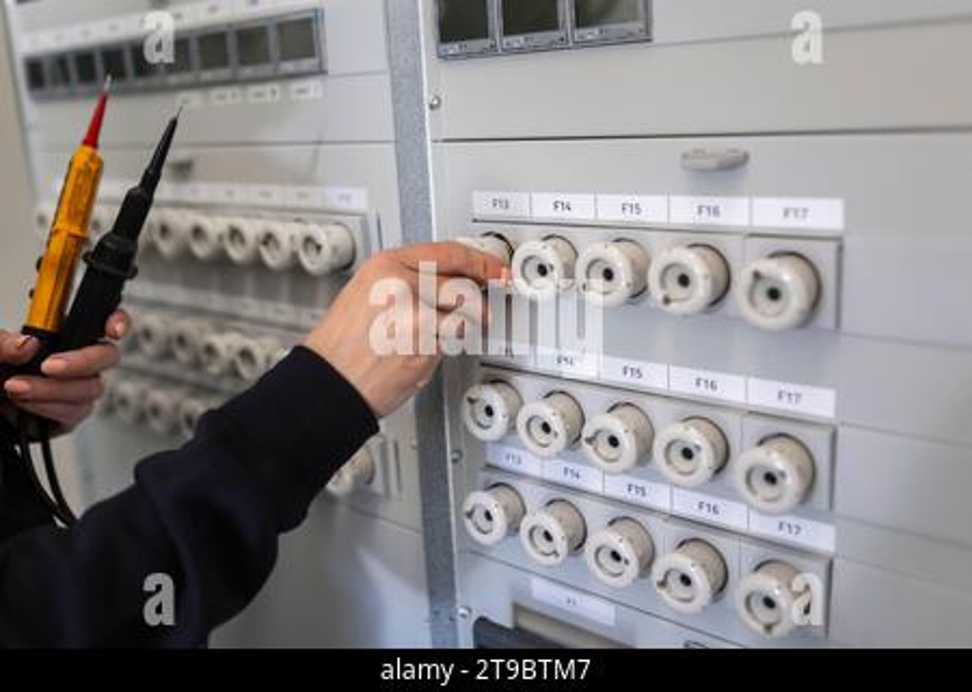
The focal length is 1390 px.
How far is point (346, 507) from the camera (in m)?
0.99
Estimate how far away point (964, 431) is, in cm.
68.6
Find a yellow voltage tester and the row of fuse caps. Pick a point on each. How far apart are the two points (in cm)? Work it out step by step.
Yellow voltage tester: at (68, 232), depth ≈ 86.1 cm
Row of fuse caps: at (664, 275), depth ≈ 73.9 cm
Difference across the image ≈ 35.4 cm
Depth difference = 86.1 - 73.9 = 12.2 cm
Straight-line distance = √(difference across the image² + depth difference²) = √(35.4² + 12.2²) = 37.4 cm
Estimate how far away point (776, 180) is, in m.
0.71
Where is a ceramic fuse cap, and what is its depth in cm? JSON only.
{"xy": [687, 280], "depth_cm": 73.3}
